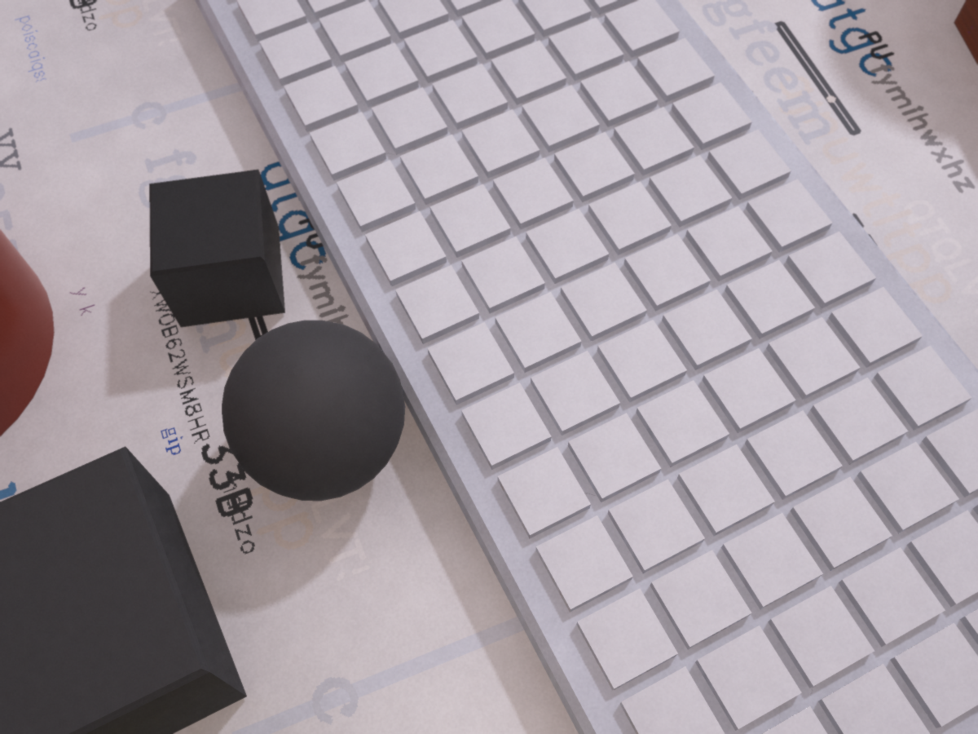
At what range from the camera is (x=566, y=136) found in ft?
0.923

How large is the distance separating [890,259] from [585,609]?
5.32 inches

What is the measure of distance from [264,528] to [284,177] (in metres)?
0.106

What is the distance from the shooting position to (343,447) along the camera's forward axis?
0.733 ft

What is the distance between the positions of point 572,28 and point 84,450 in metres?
0.180

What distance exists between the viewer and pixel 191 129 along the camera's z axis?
306 mm

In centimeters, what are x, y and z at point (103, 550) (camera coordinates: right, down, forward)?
(-8.1, 3.8, 21.2)

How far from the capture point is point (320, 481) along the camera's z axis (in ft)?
0.744

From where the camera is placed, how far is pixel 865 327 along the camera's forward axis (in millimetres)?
254

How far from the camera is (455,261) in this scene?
0.268 m

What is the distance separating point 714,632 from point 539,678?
42 mm

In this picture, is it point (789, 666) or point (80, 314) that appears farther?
point (80, 314)

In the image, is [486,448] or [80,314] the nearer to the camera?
[486,448]

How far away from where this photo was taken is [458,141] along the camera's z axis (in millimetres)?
285

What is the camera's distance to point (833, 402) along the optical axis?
0.245 m

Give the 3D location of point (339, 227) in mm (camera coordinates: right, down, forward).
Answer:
(-40, -38, 273)

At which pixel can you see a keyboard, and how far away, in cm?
(641,356), 25.1 cm

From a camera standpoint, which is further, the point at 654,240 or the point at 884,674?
the point at 654,240
